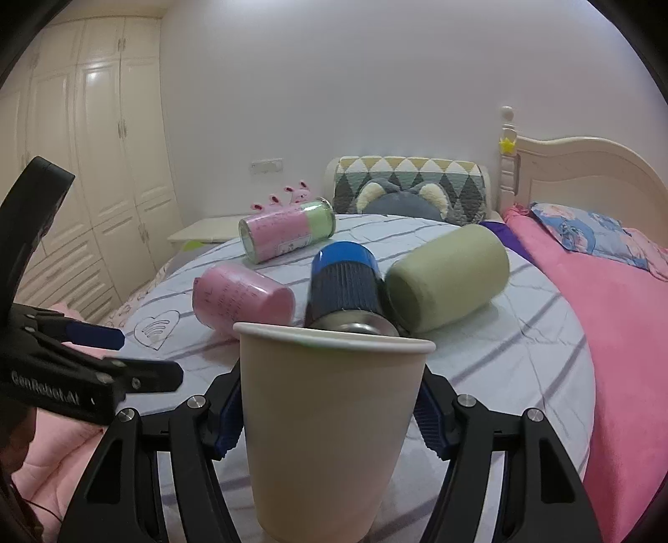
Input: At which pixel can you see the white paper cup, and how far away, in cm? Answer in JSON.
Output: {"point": [330, 422], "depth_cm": 6.9}
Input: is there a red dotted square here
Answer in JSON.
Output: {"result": false}
